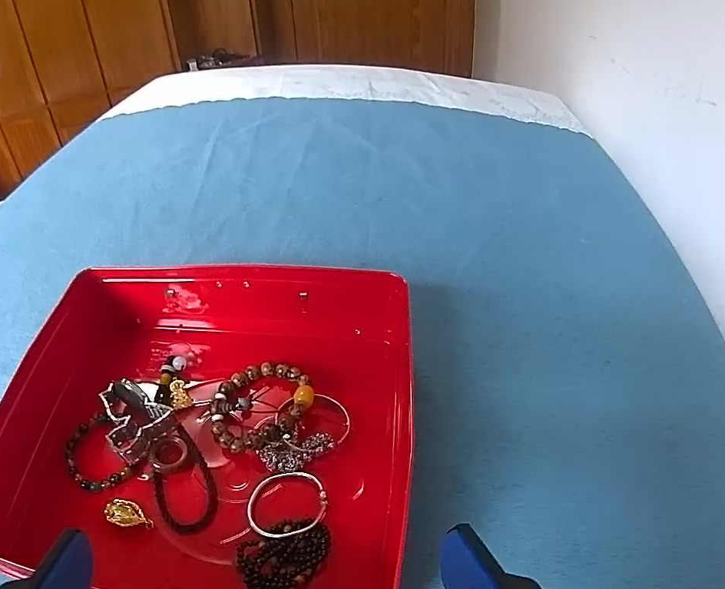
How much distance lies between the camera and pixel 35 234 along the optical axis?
488 mm

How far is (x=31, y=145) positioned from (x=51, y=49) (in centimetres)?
58.2

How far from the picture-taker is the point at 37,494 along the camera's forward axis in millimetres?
237

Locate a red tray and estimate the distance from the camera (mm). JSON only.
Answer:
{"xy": [12, 445], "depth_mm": 225}

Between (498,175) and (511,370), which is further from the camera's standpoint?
(498,175)

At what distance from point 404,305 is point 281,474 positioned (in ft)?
0.424

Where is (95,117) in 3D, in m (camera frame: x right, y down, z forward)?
(-1.225, -0.946, 1.935)

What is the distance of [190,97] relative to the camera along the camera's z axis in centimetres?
85.7

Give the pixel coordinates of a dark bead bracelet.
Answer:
(94, 453)

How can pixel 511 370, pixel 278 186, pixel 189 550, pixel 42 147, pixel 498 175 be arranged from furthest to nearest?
pixel 42 147 → pixel 498 175 → pixel 278 186 → pixel 511 370 → pixel 189 550

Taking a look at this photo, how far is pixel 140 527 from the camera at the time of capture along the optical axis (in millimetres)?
233

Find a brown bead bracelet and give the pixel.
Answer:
(258, 405)

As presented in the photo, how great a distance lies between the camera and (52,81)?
178.0 cm

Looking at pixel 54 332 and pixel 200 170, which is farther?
pixel 200 170

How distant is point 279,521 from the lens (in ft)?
0.803

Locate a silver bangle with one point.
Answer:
[289,503]

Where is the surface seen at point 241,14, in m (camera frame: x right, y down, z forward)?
(-0.480, -1.371, 1.923)

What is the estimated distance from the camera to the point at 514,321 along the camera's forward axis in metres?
0.389

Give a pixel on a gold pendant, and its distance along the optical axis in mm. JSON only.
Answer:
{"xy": [124, 514], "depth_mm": 232}

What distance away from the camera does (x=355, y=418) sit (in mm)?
304

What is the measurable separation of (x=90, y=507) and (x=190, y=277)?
0.175 meters

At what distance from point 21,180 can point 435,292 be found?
2.655 meters
